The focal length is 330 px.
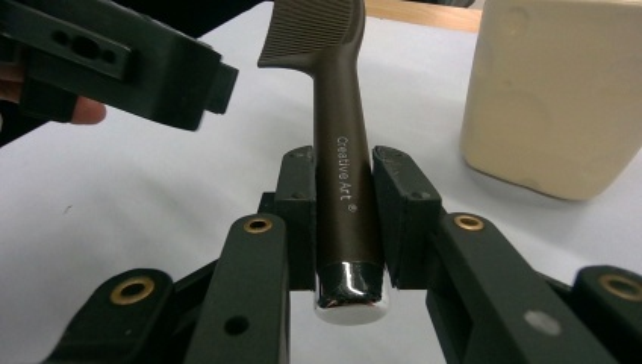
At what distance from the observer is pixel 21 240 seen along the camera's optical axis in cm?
24.1

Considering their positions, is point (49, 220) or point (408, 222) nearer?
point (408, 222)

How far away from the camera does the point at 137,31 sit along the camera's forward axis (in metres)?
0.075

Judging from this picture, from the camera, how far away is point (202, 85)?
8.4 centimetres

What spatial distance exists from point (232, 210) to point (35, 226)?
159mm

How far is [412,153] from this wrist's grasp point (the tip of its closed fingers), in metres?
0.134

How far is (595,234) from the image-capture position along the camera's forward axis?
0.567ft

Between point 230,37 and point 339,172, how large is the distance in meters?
0.408

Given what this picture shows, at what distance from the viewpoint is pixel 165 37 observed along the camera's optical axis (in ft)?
0.247

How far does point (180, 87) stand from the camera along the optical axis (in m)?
0.081

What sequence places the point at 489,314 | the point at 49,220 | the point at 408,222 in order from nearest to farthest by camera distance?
the point at 489,314 < the point at 408,222 < the point at 49,220

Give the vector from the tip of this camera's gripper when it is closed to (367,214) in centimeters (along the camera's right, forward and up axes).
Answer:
(0.3, -2.6, 0.0)

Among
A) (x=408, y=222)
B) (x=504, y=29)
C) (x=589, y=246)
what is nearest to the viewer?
(x=408, y=222)

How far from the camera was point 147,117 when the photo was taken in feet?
0.263

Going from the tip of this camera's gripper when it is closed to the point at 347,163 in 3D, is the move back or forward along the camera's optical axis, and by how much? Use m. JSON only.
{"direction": "back", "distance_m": 0.022}

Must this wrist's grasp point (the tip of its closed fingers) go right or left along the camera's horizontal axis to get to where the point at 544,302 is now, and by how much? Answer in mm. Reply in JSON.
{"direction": "right", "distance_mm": 27}

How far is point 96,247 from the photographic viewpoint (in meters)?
0.224

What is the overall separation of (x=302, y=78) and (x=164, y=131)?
0.140 m

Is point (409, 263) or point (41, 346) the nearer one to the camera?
point (409, 263)

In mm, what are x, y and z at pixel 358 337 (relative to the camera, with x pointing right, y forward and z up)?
(18, 157, -74)

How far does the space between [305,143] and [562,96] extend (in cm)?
16.5

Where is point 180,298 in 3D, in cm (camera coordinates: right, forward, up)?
(-2.7, 6.3, -2.2)

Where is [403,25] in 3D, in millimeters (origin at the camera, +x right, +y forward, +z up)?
(94, 367, 177)

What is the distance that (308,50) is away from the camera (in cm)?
13.9

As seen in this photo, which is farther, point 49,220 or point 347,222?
point 49,220

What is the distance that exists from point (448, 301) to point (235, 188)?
0.192 metres

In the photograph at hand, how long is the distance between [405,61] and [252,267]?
0.300 m
